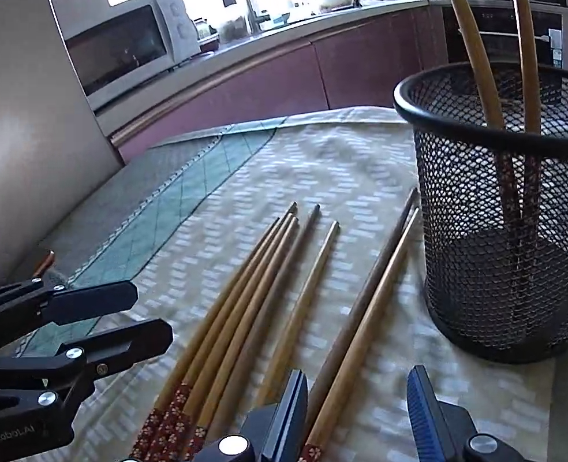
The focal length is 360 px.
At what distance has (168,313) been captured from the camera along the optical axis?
8.10 inches

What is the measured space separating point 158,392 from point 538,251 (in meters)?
0.178

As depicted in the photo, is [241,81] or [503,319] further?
[241,81]

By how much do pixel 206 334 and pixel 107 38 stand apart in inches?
34.41

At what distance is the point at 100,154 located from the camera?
51.3cm

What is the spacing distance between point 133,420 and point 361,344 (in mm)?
122

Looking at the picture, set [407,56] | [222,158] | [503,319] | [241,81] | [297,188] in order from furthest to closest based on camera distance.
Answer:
[407,56] > [241,81] > [222,158] > [297,188] > [503,319]

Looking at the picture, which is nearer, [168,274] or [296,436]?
[296,436]

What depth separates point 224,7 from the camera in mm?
1536

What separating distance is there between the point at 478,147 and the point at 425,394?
7.0cm

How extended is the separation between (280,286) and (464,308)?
10.2 centimetres

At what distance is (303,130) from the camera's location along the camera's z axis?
350 millimetres

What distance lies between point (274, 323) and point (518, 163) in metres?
0.135

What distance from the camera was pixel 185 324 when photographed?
0.194 metres

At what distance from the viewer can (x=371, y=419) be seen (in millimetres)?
116

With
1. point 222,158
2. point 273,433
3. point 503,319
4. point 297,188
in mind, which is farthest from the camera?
point 222,158

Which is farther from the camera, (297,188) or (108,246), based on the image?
(108,246)

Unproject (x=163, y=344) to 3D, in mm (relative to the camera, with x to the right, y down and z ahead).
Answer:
(-58, 50, 152)

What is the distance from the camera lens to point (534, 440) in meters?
0.082

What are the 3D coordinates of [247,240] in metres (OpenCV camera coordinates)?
(-0.024, 0.006, 0.237)

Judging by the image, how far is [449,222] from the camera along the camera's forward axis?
0.333 ft

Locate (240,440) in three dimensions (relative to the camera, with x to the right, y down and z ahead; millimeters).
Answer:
(-12, 49, 74)

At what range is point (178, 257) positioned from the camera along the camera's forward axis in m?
0.252
